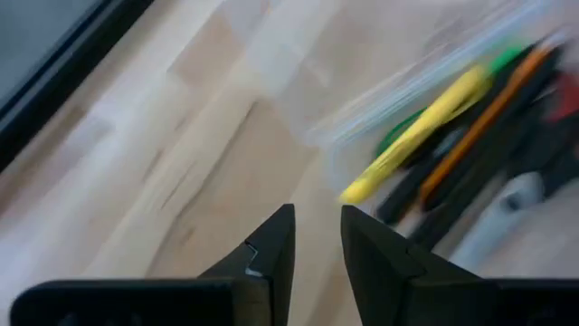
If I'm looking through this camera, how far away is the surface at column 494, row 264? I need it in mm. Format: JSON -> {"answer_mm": 170}
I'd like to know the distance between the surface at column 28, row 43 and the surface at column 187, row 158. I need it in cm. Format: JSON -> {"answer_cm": 16.7}
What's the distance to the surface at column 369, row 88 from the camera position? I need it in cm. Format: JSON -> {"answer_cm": 21.1}
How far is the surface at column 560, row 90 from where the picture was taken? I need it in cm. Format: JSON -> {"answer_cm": 18.6}
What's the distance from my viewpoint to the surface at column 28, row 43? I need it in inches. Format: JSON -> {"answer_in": 9.1}
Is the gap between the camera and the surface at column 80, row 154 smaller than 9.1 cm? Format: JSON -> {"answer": false}
